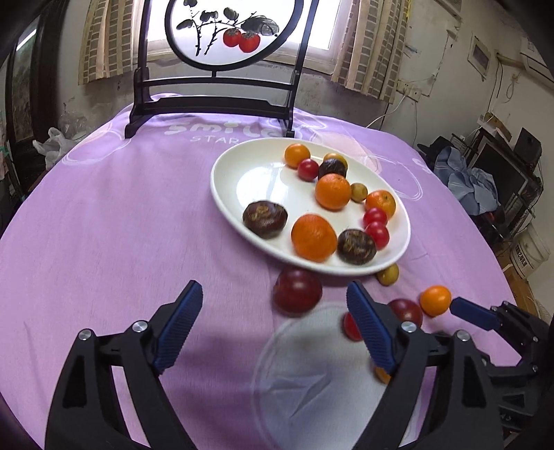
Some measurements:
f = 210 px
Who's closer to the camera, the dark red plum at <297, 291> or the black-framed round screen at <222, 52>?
The dark red plum

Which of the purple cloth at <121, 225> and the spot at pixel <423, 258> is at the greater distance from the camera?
The spot at pixel <423, 258>

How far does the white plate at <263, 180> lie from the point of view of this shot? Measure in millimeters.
277 millimeters

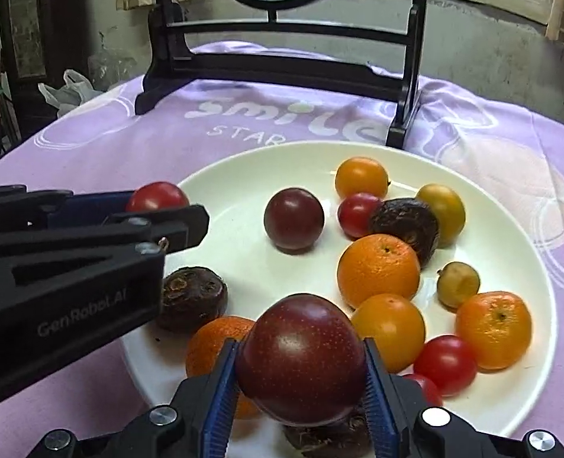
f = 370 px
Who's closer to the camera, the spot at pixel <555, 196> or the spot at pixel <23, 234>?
The spot at pixel <23, 234>

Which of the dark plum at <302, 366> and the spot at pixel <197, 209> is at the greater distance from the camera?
The spot at pixel <197, 209>

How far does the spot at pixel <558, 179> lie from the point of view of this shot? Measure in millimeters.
289 millimeters

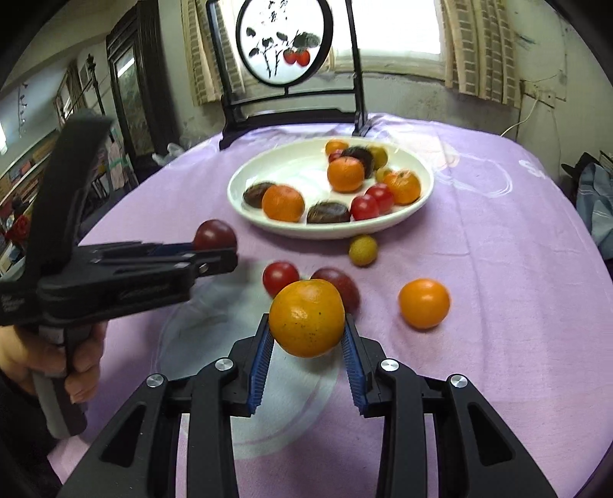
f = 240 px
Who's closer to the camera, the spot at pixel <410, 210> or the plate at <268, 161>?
The spot at pixel <410, 210>

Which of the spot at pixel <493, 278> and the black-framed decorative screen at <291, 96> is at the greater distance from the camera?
The black-framed decorative screen at <291, 96>

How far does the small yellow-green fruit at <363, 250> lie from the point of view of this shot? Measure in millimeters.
193 millimeters

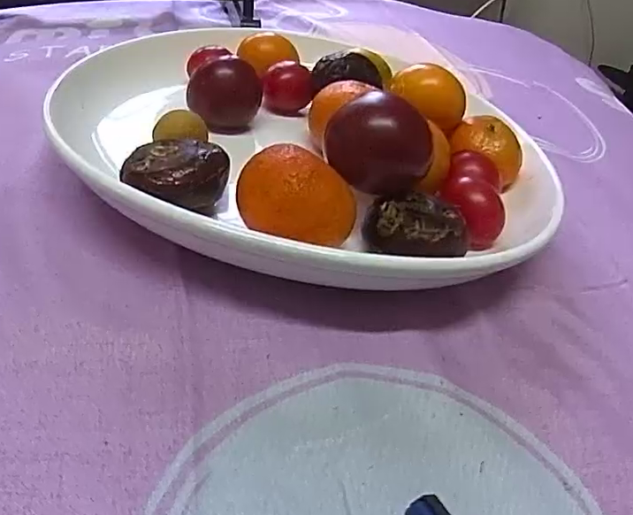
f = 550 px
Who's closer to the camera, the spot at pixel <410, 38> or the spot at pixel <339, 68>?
The spot at pixel <339, 68>

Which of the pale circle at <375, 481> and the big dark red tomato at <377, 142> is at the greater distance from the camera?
The big dark red tomato

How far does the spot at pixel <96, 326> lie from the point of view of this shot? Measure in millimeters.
168 millimeters

